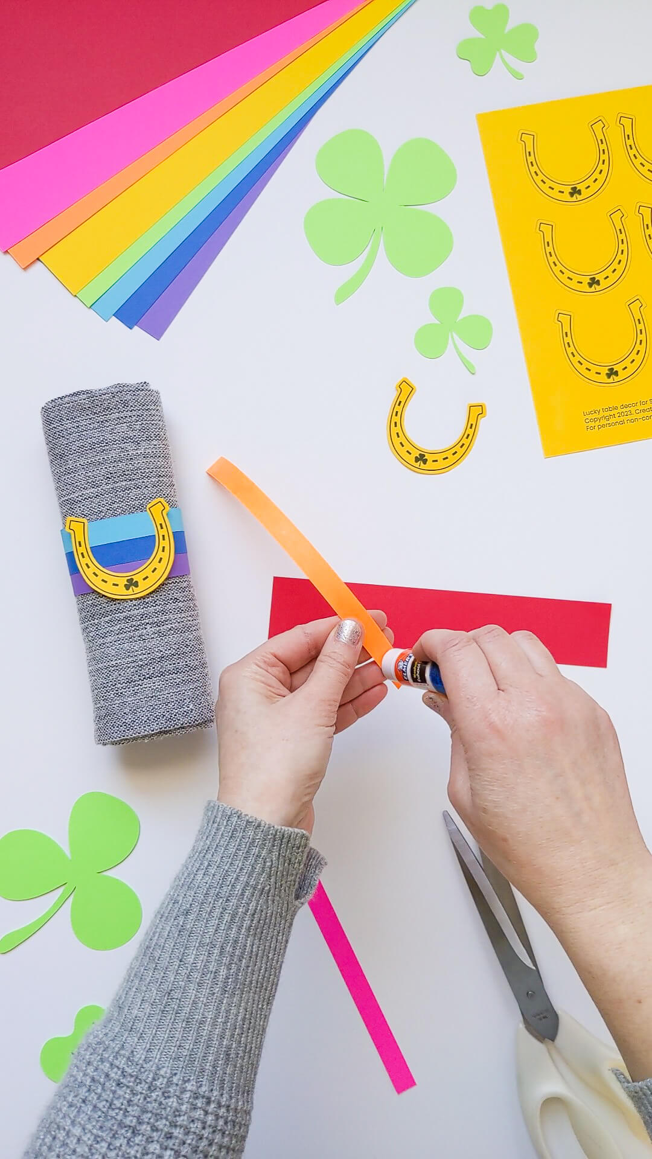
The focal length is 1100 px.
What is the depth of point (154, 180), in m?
0.71
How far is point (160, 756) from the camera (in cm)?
70.8
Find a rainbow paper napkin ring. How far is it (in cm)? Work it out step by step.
Location: (125, 552)
Edges: (67, 564), (185, 539)
Size in the image = √((185 - 67)² + (564 - 539)²) = 121 px
Actual size ≈ 7.2 cm
Depth = focal length × actual size / size in the image = 1100 × 7.2 / 121 = 65.5 cm
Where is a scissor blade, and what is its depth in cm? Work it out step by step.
Location: (503, 949)
Edges: (444, 812), (551, 1040)
Size in the image = √((551 - 444)² + (1040 - 812)²) = 252 px
Actual size ≈ 15.7 cm
Depth = focal length × actual size / size in the image = 1100 × 15.7 / 252 = 68.5 cm
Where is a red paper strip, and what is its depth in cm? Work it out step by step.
Location: (462, 616)
Edges: (271, 597), (608, 629)
Size in the image = √((608 - 271)² + (629 - 597)²) = 339 px
Actual size ≈ 22.1 cm
Depth = focal length × actual size / size in the image = 1100 × 22.1 / 339 = 71.7 cm
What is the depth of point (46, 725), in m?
0.71
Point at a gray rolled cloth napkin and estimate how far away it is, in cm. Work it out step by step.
Location: (159, 619)
Edges: (100, 390), (159, 734)
Size in the image = √((159 - 100)² + (734 - 390)²) = 349 px
Actual size ≈ 21.2 cm
Depth = focal length × actual size / size in the image = 1100 × 21.2 / 349 = 66.8 cm
